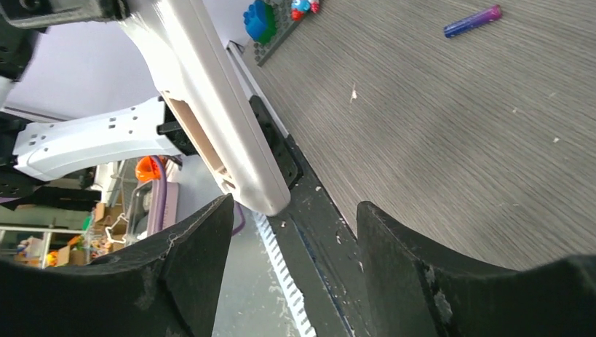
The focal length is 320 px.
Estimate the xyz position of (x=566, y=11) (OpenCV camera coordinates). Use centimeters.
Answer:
(18.7, -10.9, 21.6)

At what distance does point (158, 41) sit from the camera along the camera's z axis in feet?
0.37

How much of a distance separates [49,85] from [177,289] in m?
0.69

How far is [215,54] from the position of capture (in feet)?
0.38

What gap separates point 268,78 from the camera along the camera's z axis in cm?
51.6

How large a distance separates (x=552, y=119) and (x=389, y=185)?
13.4 cm

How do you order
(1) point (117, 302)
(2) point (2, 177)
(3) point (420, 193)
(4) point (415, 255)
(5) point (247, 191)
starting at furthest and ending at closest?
(2) point (2, 177)
(3) point (420, 193)
(5) point (247, 191)
(4) point (415, 255)
(1) point (117, 302)

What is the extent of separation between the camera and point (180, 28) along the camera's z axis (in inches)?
4.12

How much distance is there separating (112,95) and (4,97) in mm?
380

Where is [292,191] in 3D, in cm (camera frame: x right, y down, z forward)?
(-0.6, 2.9, 41.1)

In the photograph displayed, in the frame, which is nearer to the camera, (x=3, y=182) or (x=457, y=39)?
(x=457, y=39)

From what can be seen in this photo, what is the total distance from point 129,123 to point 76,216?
441.1cm

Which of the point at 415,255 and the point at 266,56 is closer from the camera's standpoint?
the point at 415,255

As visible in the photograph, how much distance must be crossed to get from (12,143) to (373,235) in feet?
1.54

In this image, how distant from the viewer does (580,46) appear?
0.677ft

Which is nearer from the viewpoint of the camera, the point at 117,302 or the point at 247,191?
the point at 117,302

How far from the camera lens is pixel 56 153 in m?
0.38

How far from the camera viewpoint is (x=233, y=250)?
19.39 inches

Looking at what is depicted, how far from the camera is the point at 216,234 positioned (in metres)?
0.12

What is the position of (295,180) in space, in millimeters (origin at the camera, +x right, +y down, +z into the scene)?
(-3, 15, 404)

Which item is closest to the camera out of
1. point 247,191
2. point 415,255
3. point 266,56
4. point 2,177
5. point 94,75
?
point 415,255

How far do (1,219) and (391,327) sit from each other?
15.928 feet

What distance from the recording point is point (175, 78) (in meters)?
0.12
